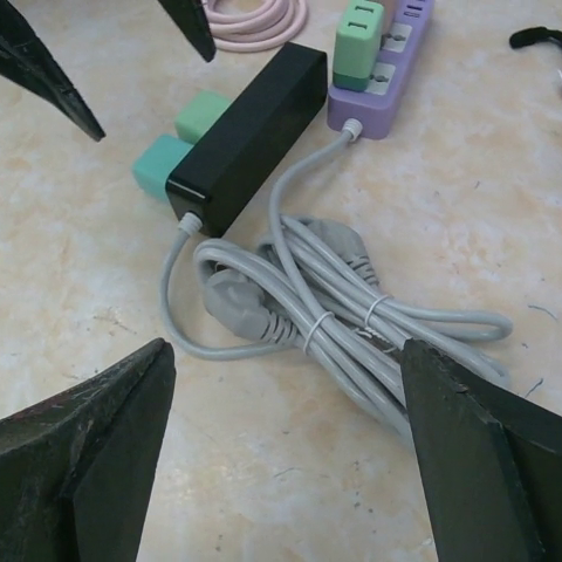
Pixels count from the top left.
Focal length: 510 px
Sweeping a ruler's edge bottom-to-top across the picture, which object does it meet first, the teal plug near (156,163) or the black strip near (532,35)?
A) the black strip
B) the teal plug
B)
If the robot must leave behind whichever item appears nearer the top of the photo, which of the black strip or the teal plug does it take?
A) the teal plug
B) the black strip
A)
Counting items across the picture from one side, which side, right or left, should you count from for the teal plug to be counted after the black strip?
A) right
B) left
A)
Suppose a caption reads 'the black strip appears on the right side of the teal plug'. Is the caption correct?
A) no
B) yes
B)
